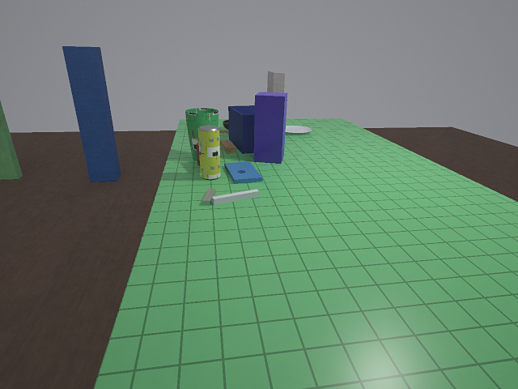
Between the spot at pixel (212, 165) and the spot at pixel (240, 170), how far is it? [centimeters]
9.0
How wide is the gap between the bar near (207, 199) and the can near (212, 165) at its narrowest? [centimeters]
8.0
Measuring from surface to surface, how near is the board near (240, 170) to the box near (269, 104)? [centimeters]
3.6
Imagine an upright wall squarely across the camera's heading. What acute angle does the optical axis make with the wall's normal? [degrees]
24
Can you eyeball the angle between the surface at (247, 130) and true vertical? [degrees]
0
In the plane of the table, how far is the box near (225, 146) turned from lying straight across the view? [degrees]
72
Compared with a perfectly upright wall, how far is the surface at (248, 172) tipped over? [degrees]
88
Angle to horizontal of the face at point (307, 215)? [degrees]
0
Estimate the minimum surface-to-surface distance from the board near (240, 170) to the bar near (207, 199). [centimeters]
7.3
